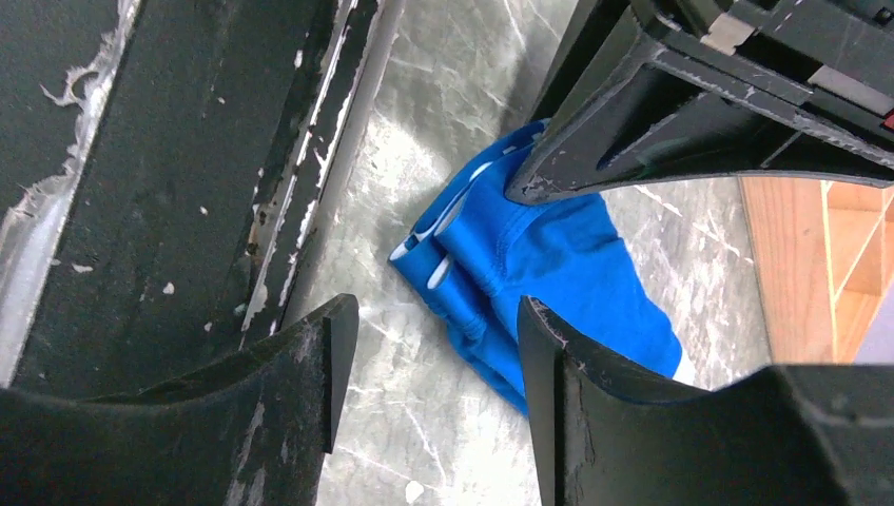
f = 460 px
How close are the fingertips to the blue cloth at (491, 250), distance-wise (millimetres)? Digits only.
Answer:
32
